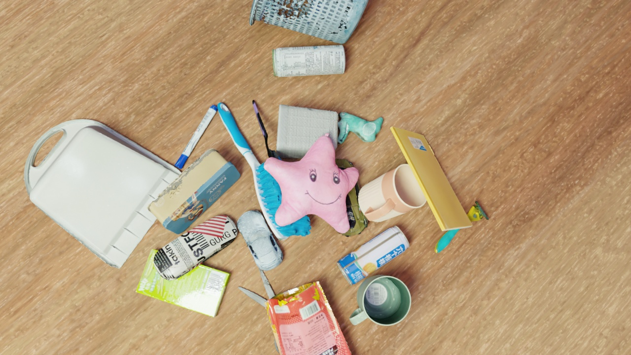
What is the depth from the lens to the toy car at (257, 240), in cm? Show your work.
Opposite edges: (246, 211), (274, 268)
Real span parallel to the image plane ≈ 12.1 cm
Span in pixels = √((274 − 246)² + (268 − 211)²) = 64 px
Focal length ≈ 450 px
Distance = focal length × real span ÷ span in pixels = 450 × 12.1 ÷ 64 = 85.1 cm
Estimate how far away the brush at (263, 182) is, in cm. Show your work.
Opposite edges: (216, 105), (309, 233)
Real span parallel to the image plane ≈ 30.5 cm
Span in pixels = √((309 − 216)² + (233 − 105)²) = 158 px
Distance = focal length × real span ÷ span in pixels = 450 × 30.5 ÷ 158 = 86.9 cm
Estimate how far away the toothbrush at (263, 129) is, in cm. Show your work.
Opposite edges: (252, 100), (277, 158)
Real span parallel to the image plane ≈ 12.2 cm
Span in pixels = √((277 − 252)² + (158 − 100)²) = 63 px
Distance = focal length × real span ÷ span in pixels = 450 × 12.2 ÷ 63 = 87.1 cm
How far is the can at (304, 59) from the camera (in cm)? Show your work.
Opposite edges: (272, 62), (345, 59)
Real span parallel to the image plane ≈ 14.8 cm
Span in pixels = √((345 − 272)² + (62 − 59)²) = 73 px
Distance = focal length × real span ÷ span in pixels = 450 × 14.8 ÷ 73 = 91.2 cm
